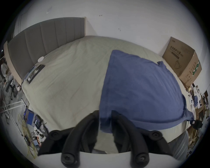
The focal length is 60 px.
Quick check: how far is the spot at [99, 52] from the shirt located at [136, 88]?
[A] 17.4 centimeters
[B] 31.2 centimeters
[B]
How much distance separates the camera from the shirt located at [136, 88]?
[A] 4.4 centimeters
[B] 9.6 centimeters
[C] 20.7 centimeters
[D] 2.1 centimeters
[C]
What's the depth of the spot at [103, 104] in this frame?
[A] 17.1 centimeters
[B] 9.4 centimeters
[A]
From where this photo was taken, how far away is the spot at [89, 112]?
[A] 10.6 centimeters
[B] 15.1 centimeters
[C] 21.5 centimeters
[B]
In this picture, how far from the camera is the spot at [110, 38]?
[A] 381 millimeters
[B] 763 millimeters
[B]
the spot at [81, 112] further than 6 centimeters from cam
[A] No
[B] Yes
[B]
